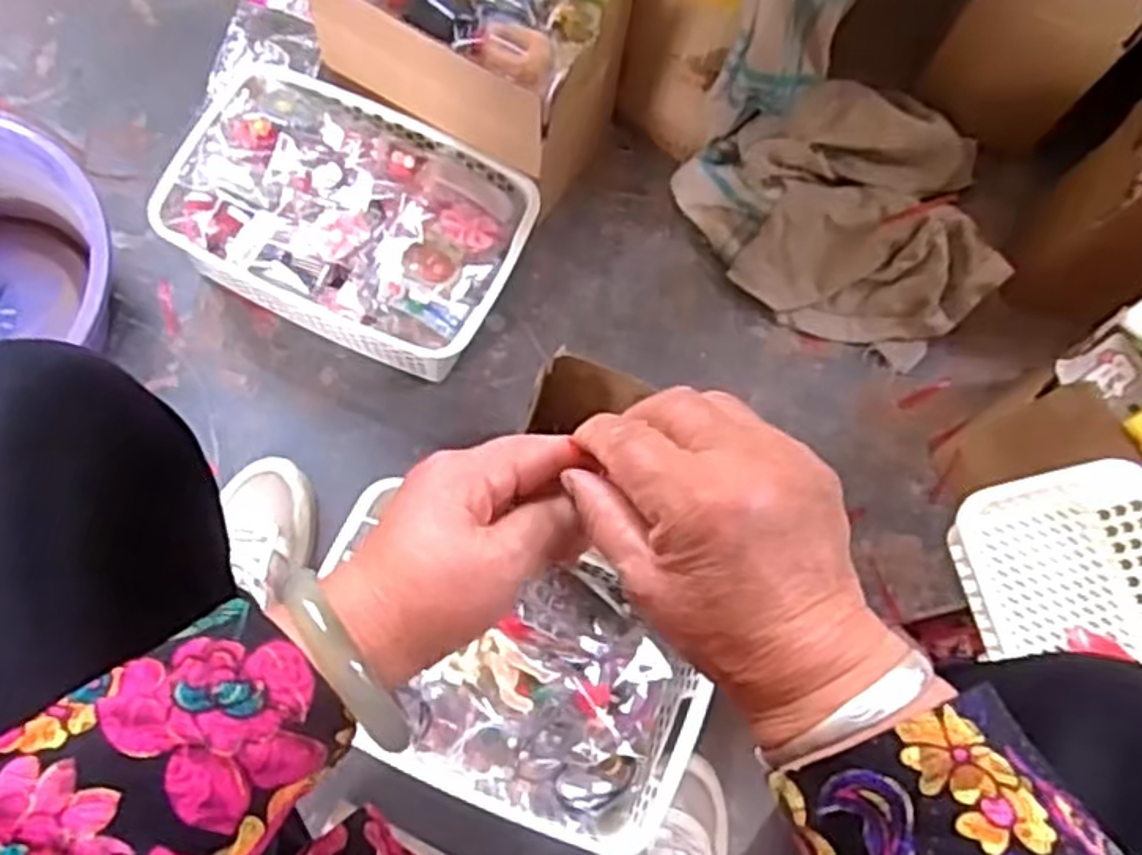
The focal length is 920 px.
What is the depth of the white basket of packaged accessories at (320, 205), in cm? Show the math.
Edge pixels: (187, 134), (503, 289)
Actual size ≈ 31.3 cm
Size in pixels = √((503 - 187)² + (289 - 134)²) = 352 px
Distance from the camera = focal length · actual size / size in pixels = 920 · 31.3 / 352 = 81.8 cm
